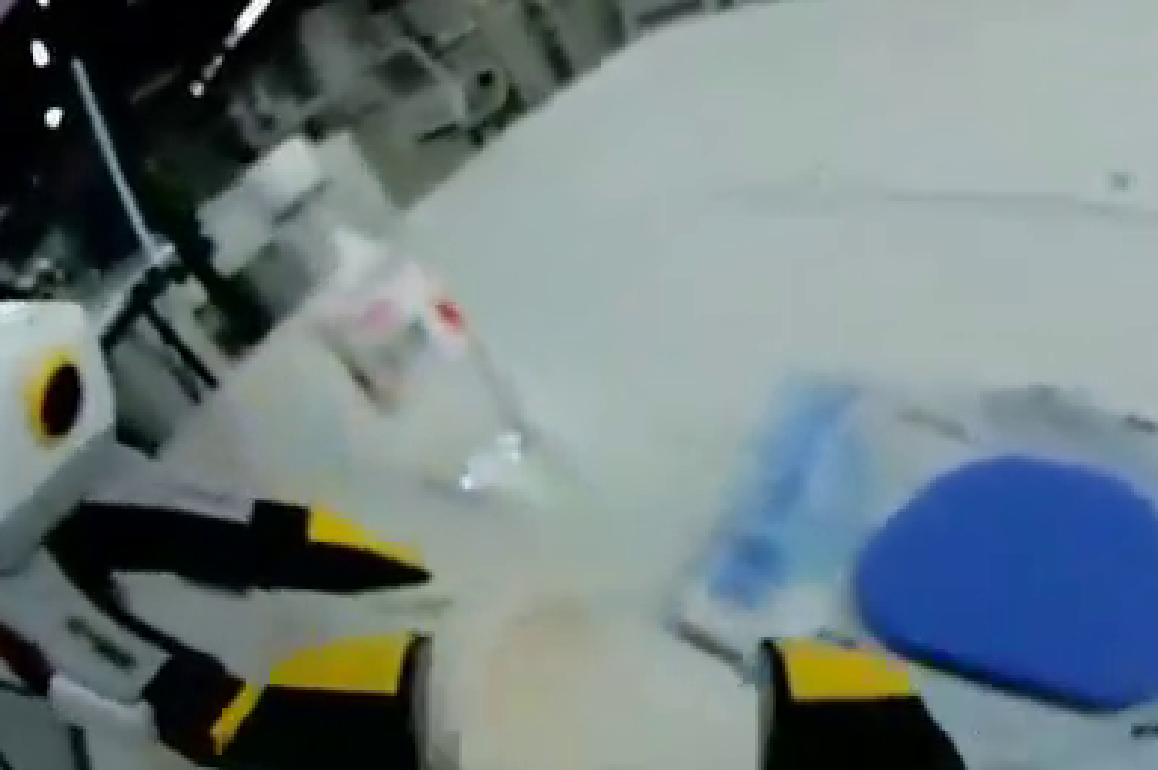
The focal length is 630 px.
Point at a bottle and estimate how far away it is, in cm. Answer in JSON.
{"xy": [386, 315], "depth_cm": 23.3}
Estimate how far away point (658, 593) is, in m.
0.210
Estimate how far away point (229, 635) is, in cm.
28.8
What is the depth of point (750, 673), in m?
0.172
